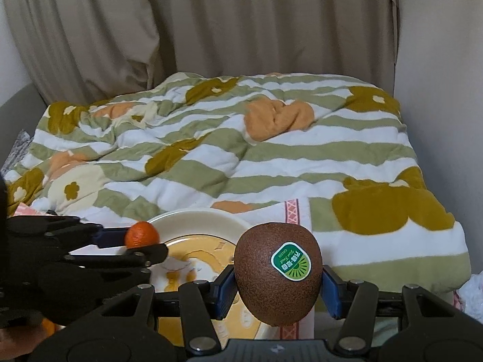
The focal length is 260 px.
Prompt: Width across the brown kiwi seen at (278, 278), please. Use cm.
Response: 4.4 centimeters.

Prompt: How far back from the lens is the striped quilt seen at (256, 160)? Use cm.
Response: 68.0 centimeters.

